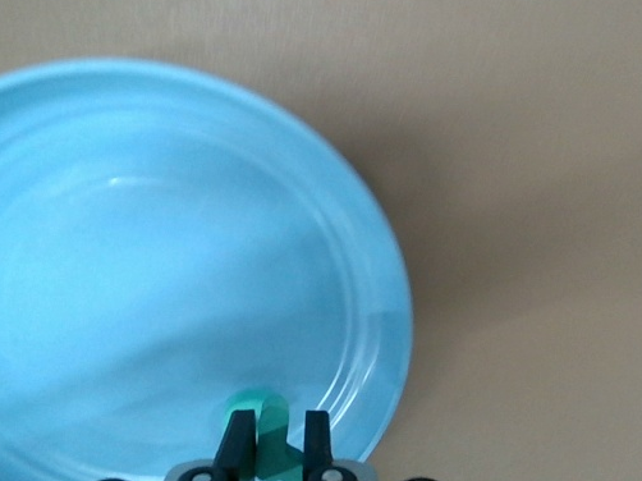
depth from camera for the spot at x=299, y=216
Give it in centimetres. I'd say 18.2 cm.
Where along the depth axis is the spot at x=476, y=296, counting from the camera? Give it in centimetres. Somewhere near 21.1 cm.
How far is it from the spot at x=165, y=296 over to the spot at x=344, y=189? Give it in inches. About 3.1 in apart.
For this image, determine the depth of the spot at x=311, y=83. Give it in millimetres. About 180 mm.
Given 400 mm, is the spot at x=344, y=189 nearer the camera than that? Yes
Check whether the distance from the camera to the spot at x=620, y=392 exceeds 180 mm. Yes
